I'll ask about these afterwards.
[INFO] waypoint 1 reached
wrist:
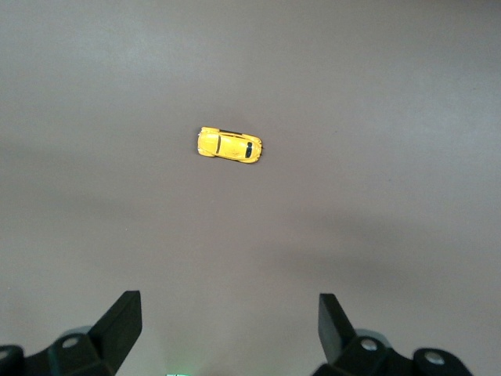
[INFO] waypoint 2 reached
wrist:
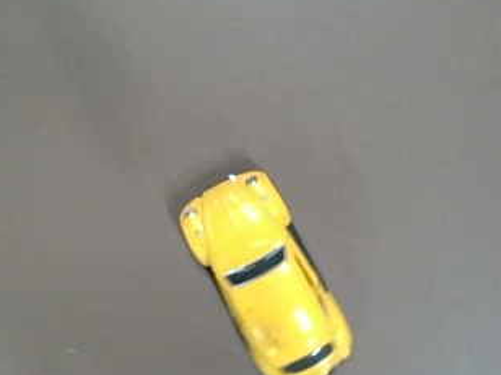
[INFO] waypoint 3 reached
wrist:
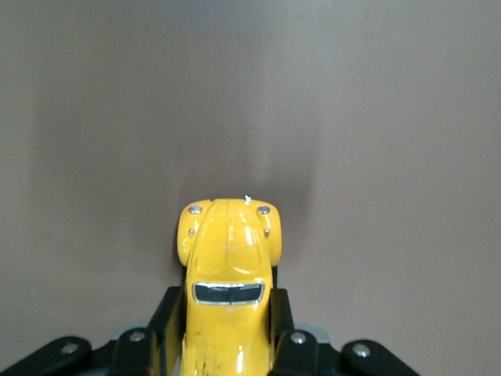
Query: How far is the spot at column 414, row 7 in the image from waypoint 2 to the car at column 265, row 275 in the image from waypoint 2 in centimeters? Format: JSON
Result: {"value_cm": 14.2}
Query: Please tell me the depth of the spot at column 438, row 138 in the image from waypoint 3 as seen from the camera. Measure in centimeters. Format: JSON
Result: {"value_cm": 18.7}
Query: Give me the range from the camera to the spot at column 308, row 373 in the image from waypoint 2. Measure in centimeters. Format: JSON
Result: {"value_cm": 29.1}
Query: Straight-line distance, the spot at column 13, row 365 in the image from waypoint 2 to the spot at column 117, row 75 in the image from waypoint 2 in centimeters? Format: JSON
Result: {"value_cm": 15.6}
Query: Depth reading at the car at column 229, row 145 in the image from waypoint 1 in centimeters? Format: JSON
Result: {"value_cm": 48.7}
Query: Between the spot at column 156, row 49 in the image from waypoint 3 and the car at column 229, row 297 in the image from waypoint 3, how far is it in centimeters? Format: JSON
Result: {"value_cm": 12.3}
